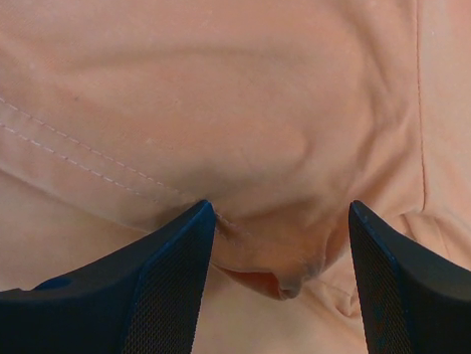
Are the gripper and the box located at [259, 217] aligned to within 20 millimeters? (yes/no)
Box not found.
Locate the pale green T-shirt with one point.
No pale green T-shirt in this image.
